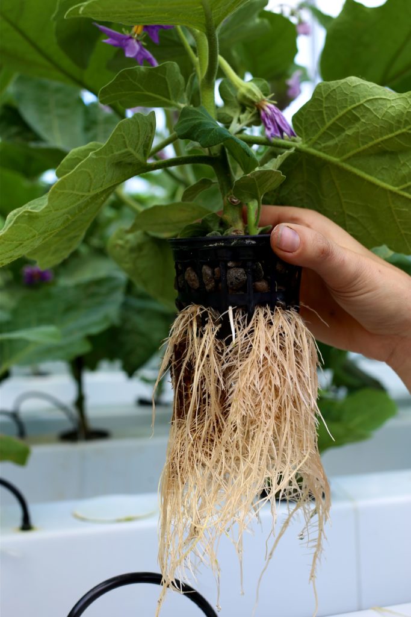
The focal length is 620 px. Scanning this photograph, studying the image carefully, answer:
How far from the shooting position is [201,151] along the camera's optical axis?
1.26 ft

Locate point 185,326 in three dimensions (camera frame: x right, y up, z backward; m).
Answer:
(-0.01, -0.01, -0.33)

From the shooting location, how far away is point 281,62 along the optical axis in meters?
0.65

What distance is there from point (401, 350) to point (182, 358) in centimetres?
19

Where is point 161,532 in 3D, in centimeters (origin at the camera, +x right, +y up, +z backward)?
(-2, -12, -33)

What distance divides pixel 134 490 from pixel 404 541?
425mm

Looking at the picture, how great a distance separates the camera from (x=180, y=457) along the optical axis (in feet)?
1.10

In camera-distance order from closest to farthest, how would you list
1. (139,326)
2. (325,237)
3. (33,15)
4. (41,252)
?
(325,237)
(41,252)
(33,15)
(139,326)

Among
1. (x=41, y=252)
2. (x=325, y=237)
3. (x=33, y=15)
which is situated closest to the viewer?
(x=325, y=237)

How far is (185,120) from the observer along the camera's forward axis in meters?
0.31

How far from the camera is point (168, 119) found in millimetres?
632

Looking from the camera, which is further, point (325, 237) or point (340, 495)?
point (340, 495)

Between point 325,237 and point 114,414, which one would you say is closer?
point 325,237

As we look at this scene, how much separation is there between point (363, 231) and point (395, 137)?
8cm

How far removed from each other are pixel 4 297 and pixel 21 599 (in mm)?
550

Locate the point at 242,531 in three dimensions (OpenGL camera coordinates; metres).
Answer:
(0.02, -0.11, -0.30)

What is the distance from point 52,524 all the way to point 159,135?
814 millimetres

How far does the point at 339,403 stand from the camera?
779 mm

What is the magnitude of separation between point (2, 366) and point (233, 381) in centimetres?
56

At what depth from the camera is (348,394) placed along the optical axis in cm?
92

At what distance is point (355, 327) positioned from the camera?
47 cm

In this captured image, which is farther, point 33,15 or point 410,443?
point 410,443

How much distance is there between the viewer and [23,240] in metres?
0.30
